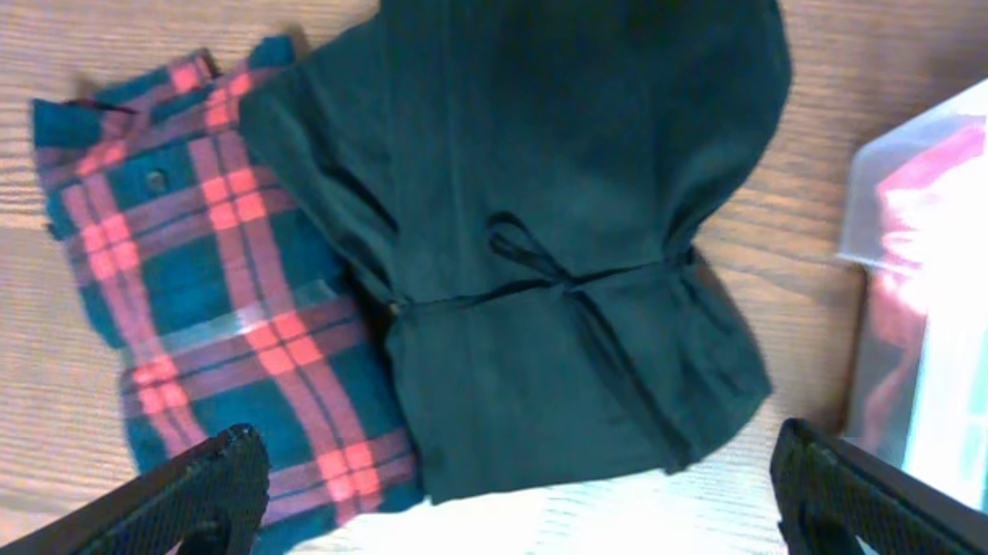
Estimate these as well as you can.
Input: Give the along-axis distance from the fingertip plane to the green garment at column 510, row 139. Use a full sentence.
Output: Ignoring sideways offset, the green garment at column 510, row 139 is ahead of the fingertips along the gripper's pointing direction by 194 millimetres.
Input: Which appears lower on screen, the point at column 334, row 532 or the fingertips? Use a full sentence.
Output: In the frame, the point at column 334, row 532 appears lower than the fingertips.
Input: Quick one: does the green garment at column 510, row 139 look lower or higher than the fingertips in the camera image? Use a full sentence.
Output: The green garment at column 510, row 139 is higher in the camera image.
